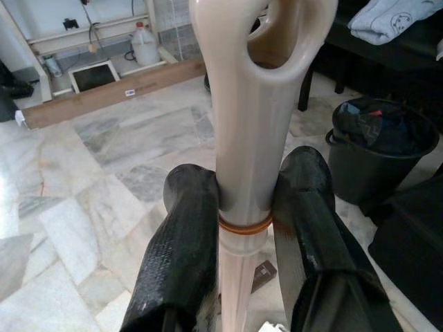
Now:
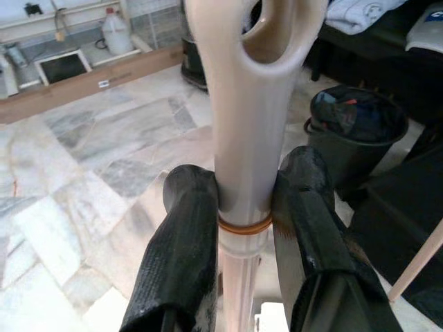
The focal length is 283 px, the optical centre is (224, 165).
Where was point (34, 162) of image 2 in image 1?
[61, 164]
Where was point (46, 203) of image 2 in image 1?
[69, 203]
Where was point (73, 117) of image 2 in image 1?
[99, 124]
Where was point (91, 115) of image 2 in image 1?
[116, 122]
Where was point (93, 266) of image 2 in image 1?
[109, 268]
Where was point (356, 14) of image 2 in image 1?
[383, 24]
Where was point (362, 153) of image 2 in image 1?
[386, 166]
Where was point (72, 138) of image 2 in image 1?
[97, 143]
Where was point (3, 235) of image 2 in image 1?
[27, 232]
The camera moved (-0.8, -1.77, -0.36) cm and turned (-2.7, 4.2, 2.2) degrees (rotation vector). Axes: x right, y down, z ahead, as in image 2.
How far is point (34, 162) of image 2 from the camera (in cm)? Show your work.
In image 1: (61, 164)
Lens distortion: small
Without the rotation = (61, 164) rotated by (2.7, -4.2, -2.2) degrees = (32, 157)
Disparity in y = 157 − 162 = -5 px, too small to triangulate
Estimated depth ≈ 116.0 cm
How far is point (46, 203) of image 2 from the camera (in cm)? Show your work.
In image 1: (69, 203)
Lens distortion: small
Without the rotation = (69, 203) rotated by (2.7, -4.2, -2.2) degrees = (43, 197)
Disparity in y = 197 − 203 = -6 px, too small to triangulate
Estimated depth ≈ 102.4 cm
